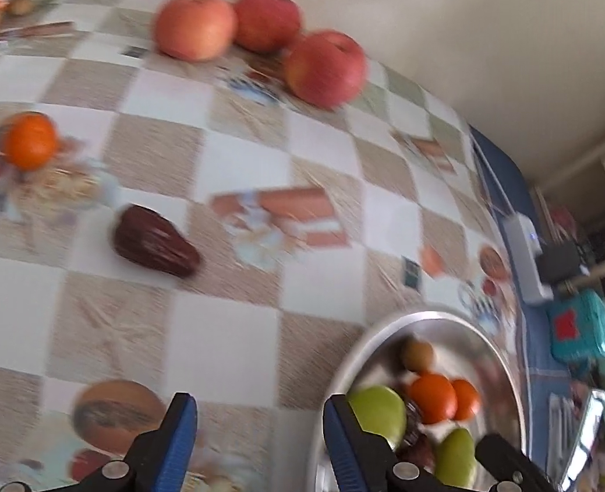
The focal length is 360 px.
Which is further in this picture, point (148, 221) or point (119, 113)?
point (119, 113)

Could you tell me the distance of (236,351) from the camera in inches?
7.78

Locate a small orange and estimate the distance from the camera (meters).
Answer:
(31, 140), 0.162 meters

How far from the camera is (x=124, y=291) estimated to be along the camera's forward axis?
0.595ft

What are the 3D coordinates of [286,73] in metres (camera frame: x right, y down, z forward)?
(-0.010, -0.165, 0.313)

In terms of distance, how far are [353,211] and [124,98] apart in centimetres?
19.9

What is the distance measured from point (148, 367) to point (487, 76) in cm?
57.6

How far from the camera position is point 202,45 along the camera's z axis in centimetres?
26.6

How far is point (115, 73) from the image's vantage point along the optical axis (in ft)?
0.786

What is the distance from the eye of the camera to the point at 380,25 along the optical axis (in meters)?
0.407

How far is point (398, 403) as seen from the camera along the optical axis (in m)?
0.181

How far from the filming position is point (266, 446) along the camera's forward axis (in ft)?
0.592

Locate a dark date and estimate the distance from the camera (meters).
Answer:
(155,243), 0.175 meters

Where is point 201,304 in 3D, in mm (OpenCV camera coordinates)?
(-59, 33, 200)

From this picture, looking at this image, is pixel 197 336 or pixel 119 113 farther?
pixel 119 113

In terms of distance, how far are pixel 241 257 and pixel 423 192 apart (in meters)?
0.207

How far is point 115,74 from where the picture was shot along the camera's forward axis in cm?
23.9

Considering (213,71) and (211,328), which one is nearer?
(211,328)

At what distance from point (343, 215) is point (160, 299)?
151mm

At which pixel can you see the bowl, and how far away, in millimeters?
[353,364], 192 millimeters
